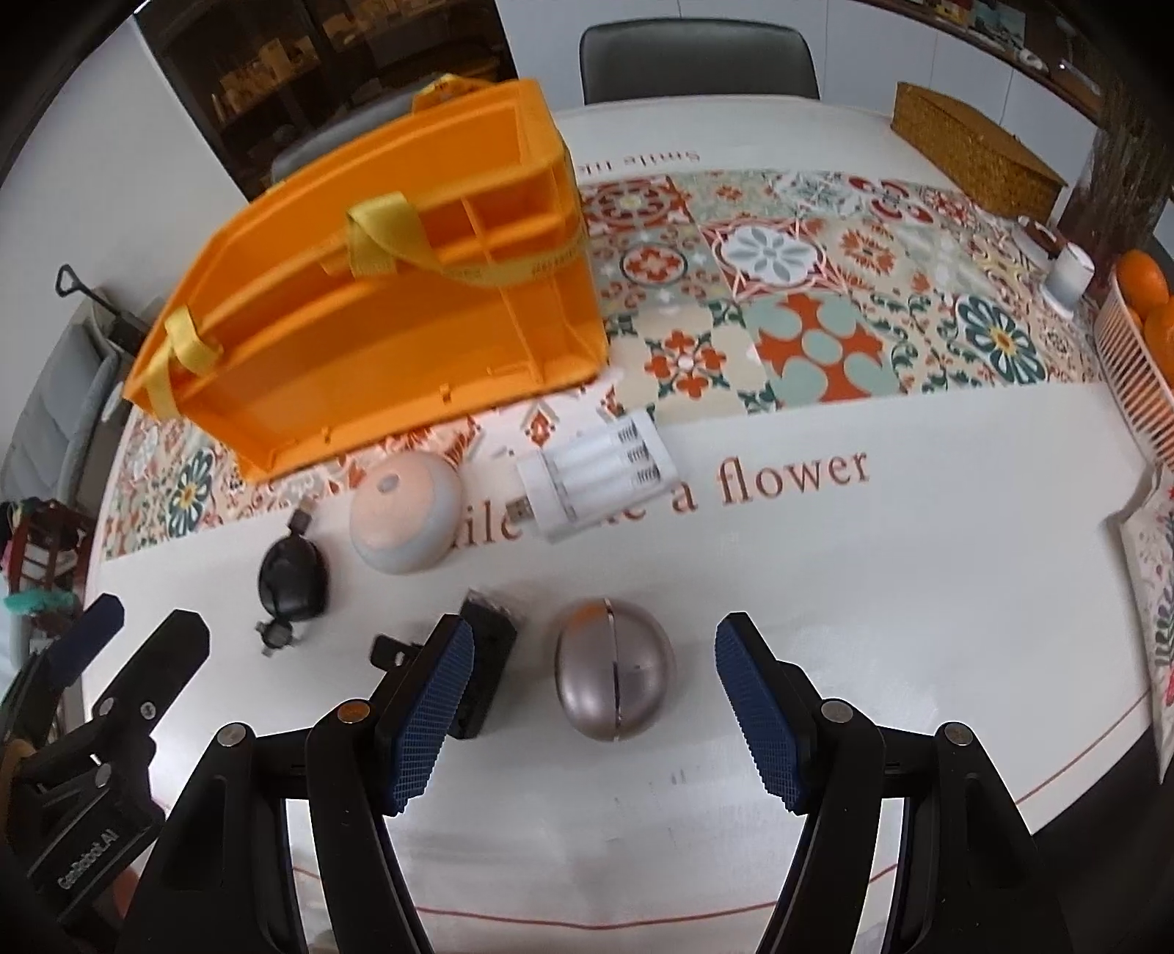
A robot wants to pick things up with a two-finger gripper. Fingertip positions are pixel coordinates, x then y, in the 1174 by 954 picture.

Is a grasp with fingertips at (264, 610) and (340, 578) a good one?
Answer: Yes

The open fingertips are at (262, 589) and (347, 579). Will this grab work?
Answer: Yes

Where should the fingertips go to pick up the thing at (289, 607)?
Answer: [[279, 536], [309, 655]]

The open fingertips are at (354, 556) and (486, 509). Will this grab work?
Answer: Yes

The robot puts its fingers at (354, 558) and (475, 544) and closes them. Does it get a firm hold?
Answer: Yes

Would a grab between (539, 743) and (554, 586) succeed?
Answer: No

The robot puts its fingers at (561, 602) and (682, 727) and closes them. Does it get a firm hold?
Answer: Yes

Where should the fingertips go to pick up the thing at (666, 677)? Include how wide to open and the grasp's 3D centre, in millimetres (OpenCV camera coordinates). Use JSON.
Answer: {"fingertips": [[540, 661], [696, 678]], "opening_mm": 73, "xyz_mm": [10, 76, 198]}

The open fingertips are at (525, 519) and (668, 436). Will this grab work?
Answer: Yes

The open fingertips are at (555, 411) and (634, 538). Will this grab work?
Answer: No

